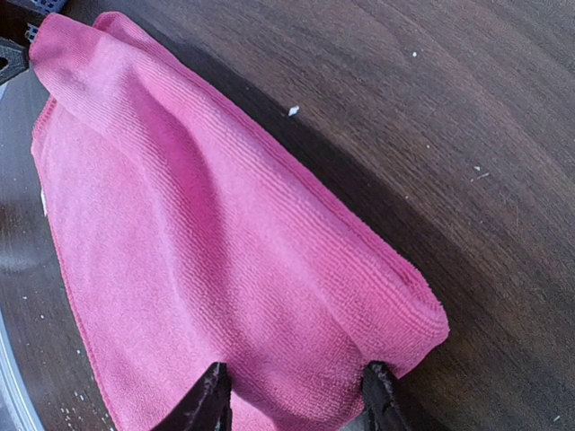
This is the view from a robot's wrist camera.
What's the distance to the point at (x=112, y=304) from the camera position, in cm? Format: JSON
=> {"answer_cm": 12.9}
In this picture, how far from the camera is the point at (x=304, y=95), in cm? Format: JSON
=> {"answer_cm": 11.5}
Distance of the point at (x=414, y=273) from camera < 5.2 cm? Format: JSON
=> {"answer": false}
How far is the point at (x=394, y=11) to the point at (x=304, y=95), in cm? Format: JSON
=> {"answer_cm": 5.5}
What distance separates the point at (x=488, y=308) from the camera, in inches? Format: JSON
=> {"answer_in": 3.2}
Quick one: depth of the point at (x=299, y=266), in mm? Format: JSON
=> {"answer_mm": 88}
